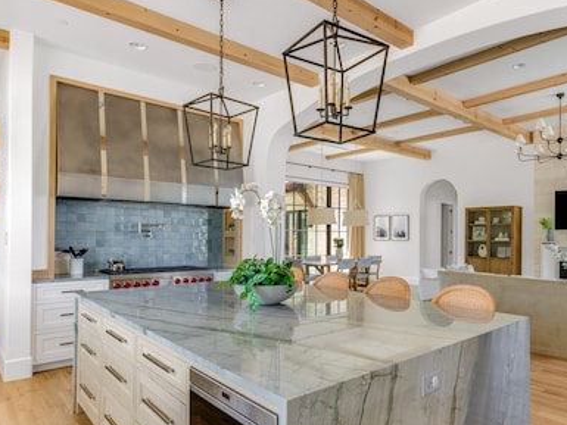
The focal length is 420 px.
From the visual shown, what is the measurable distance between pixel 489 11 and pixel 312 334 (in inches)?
107

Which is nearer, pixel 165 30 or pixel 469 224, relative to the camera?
pixel 165 30

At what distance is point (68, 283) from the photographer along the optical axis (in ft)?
14.0

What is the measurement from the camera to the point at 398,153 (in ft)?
28.6

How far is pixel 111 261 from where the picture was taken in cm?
501

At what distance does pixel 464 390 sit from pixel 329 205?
9146 mm

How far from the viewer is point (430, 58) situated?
3.57 m

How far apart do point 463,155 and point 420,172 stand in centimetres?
117

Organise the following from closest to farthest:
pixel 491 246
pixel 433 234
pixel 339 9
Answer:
pixel 339 9 < pixel 491 246 < pixel 433 234

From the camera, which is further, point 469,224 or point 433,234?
point 433,234

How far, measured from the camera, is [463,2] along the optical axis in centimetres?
307

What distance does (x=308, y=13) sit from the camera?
11.2 feet

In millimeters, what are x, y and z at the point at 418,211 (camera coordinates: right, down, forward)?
(3244, -26, 9661)

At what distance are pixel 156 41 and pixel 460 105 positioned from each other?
4034mm

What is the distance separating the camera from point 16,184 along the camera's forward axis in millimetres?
4005

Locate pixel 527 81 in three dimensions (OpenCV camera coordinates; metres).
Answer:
(3.04, -1.62, 4.96)

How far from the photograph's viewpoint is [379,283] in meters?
2.97

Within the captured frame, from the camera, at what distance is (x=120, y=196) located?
470cm

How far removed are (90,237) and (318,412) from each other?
4440 millimetres

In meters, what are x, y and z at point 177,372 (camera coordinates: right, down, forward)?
(-0.39, 0.62, 1.63)

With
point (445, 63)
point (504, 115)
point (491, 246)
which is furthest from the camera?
point (491, 246)

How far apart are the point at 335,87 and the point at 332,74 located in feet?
0.18

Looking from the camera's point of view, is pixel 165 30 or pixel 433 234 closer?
pixel 165 30
